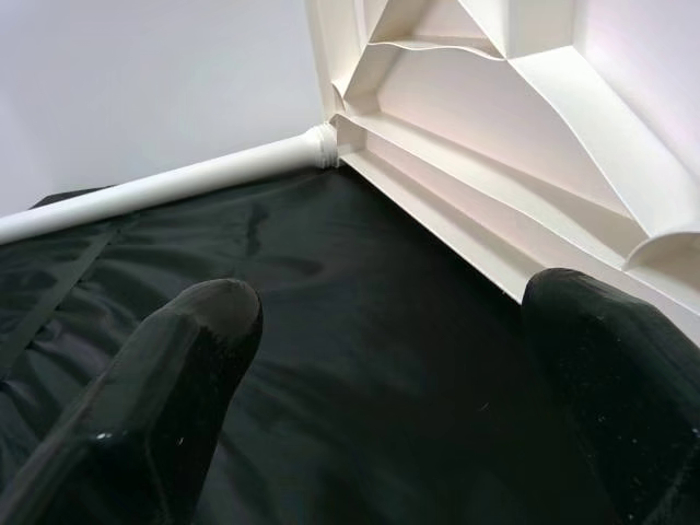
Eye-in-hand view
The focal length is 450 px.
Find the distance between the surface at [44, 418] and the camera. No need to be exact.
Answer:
24 centimeters
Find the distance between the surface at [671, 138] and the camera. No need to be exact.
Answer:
16 centimeters
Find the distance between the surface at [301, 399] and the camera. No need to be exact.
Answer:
23 centimeters
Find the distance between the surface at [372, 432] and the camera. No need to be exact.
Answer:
21 centimeters
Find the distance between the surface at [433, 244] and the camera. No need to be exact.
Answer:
34 centimeters
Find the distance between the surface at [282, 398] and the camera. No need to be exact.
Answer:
23 centimeters
